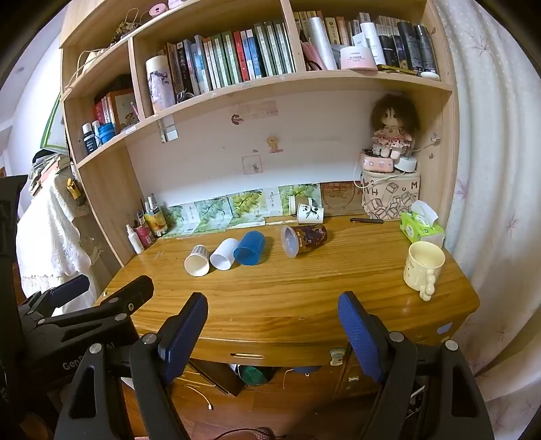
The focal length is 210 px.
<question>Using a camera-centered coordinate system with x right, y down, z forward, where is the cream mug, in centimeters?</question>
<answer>(29.8, 5.6, 33.6)</answer>
